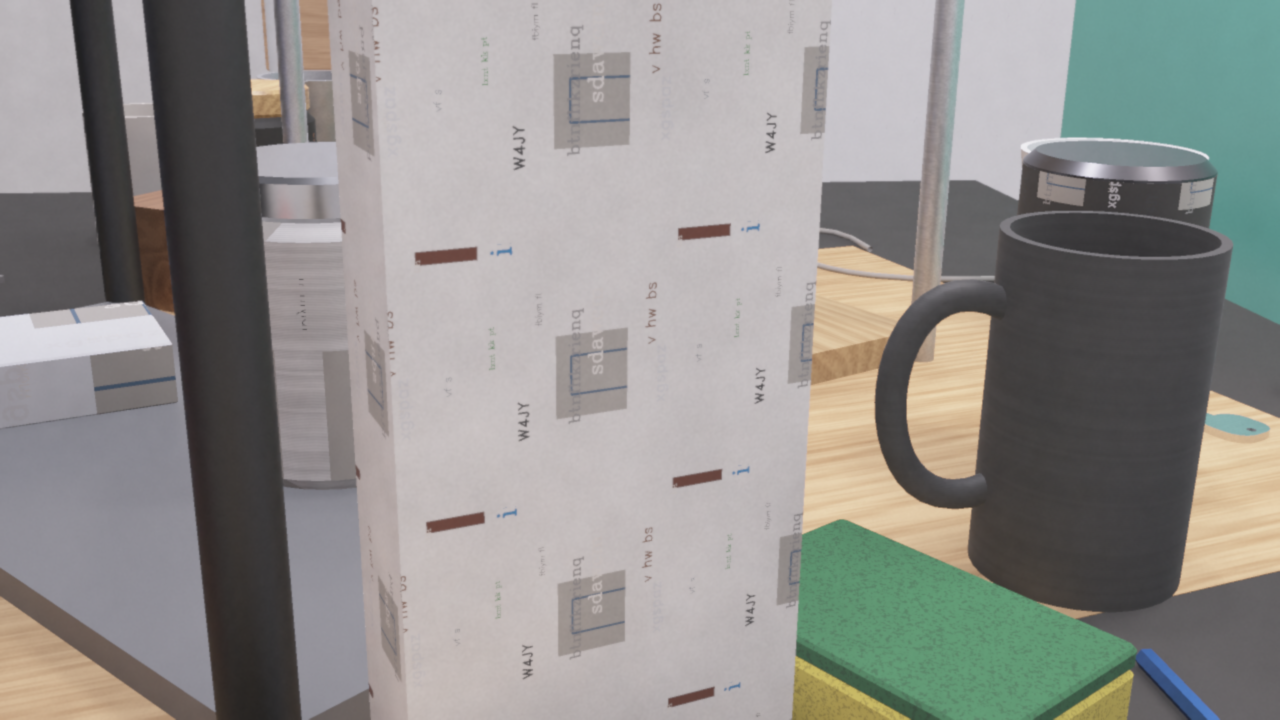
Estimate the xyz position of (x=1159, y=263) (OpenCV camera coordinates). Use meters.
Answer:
(0.145, -0.027, 0.363)

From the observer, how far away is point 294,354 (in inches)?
16.88

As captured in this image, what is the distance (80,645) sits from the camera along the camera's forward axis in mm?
367

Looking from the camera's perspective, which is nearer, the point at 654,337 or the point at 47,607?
the point at 654,337

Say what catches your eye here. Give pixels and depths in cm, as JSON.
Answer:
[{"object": "key", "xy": [1236, 428], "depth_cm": 53.9}]

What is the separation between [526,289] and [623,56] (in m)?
0.046

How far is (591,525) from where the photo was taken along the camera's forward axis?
26.5 cm

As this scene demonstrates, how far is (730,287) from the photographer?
0.263 m

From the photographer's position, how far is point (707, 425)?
27.0 centimetres

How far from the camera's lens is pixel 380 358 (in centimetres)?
24.2

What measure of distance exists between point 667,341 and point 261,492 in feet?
0.315

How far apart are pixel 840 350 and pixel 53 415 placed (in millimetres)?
334

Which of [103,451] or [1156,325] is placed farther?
[103,451]

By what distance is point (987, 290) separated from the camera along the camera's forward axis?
0.393m

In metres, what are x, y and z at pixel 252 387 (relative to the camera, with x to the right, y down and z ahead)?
(-0.082, 0.006, 0.275)

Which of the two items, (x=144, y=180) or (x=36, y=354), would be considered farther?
(x=144, y=180)

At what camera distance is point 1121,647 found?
32.3 cm

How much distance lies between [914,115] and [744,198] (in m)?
2.853
